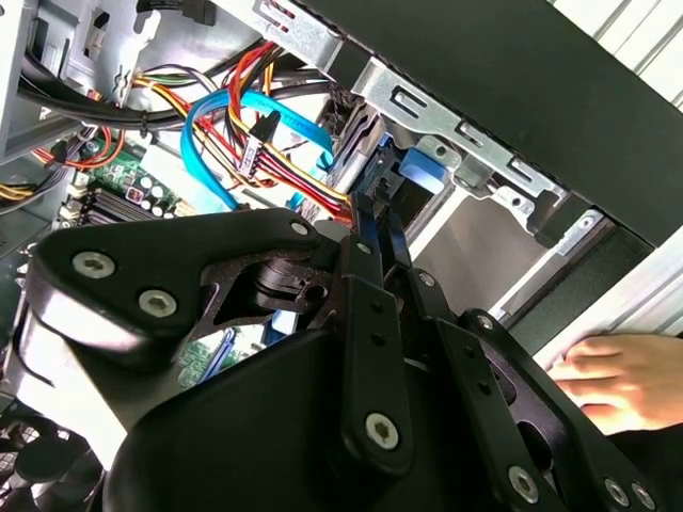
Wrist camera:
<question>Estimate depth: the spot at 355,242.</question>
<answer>It's roughly 11.8 cm from the lens.</answer>
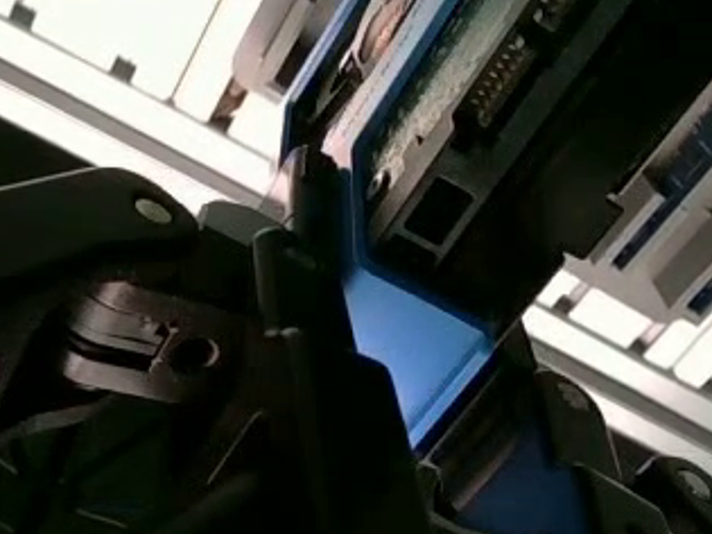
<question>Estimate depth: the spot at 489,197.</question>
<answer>It's roughly 13.1 cm from the lens.</answer>
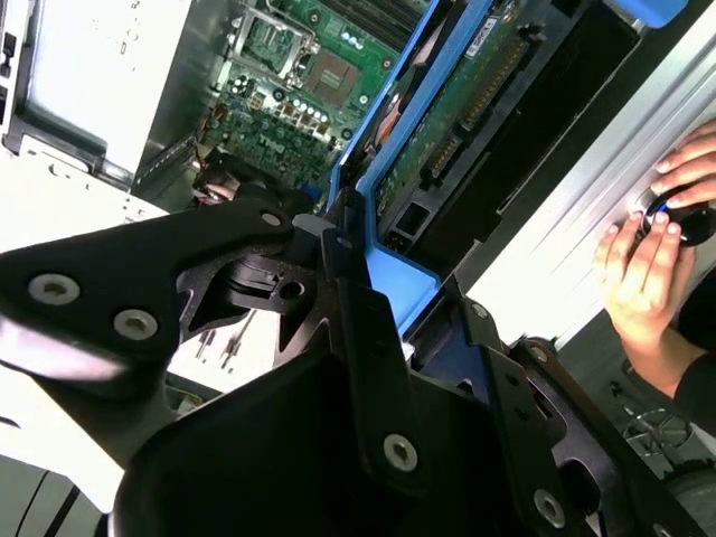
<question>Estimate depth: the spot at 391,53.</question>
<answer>It's roughly 39.9 cm from the lens.</answer>
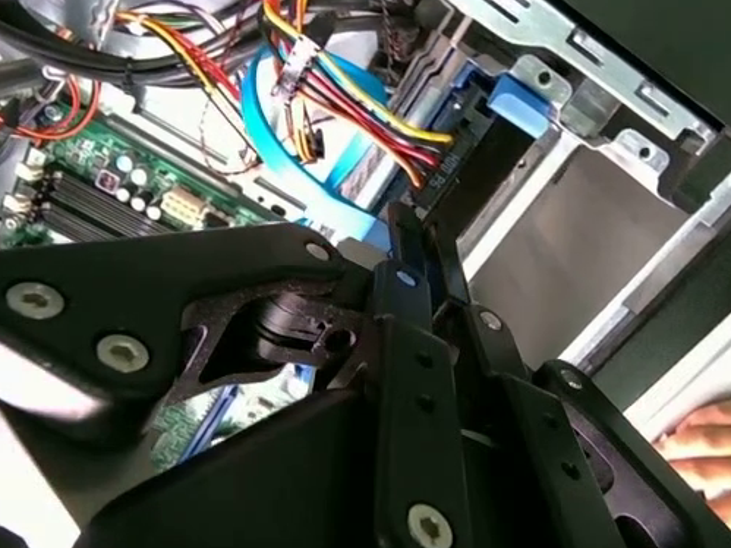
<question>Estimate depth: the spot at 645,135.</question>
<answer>It's roughly 15.7 cm from the lens.</answer>
